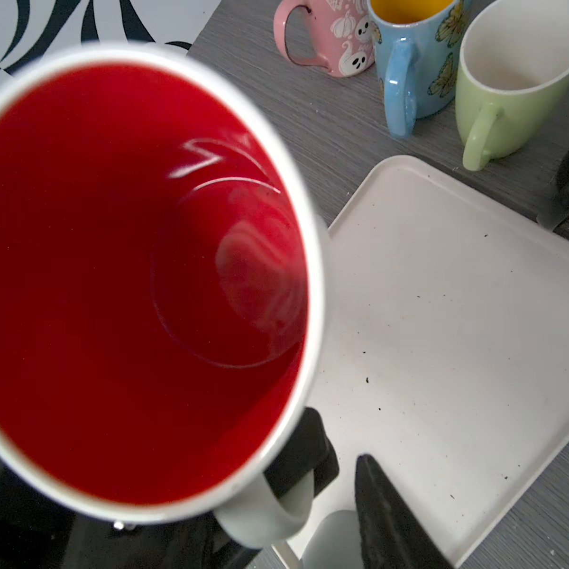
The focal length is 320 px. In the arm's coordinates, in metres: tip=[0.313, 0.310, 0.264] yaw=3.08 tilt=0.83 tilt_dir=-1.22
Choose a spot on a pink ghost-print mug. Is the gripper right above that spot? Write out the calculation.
Pink ghost-print mug: at (339, 22)
Spot straight below the gripper: (288, 467)
Error right in the image ≈ -0.005 m, after correcting for the viewing angle (in raw pixels, the point is right of the landing spot)
Error up in the image ≈ 0.358 m
Image right, in the arm's axes = (cos(yaw), sin(yaw)) = (cos(3.08), sin(3.08)) = (-0.998, 0.062)
Image up, in the arm's axes = (-sin(yaw), cos(yaw)) = (-0.062, -0.998)
Move = error right · image right + error up · image up = -0.005 · (-0.998, 0.062) + 0.358 · (-0.062, -0.998) = (-0.017, -0.358) m
Goal = tip + move = (0.313, 0.310) + (-0.017, -0.358) = (0.296, -0.048) m
Distance to move = √((-0.017)² + (-0.358)²) = 0.358 m
Lined up (within 0.02 m)? 0.358 ≥ 0.02, so no
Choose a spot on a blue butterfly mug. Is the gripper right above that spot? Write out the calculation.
Blue butterfly mug: at (418, 32)
Spot straight below the gripper: (288, 467)
Error right in the image ≈ 0.063 m
Error up in the image ≈ 0.276 m
Image right, in the arm's axes = (cos(yaw), sin(yaw)) = (cos(3.08), sin(3.08)) = (-0.998, 0.062)
Image up, in the arm's axes = (-sin(yaw), cos(yaw)) = (-0.062, -0.998)
Move = error right · image right + error up · image up = 0.063 · (-0.998, 0.062) + 0.276 · (-0.062, -0.998) = (-0.080, -0.272) m
Goal = tip + move = (0.313, 0.310) + (-0.080, -0.272) = (0.233, 0.038) m
Distance to move = √((-0.080)² + (-0.272)²) = 0.284 m
Lined up (within 0.02 m)? 0.284 ≥ 0.02, so no
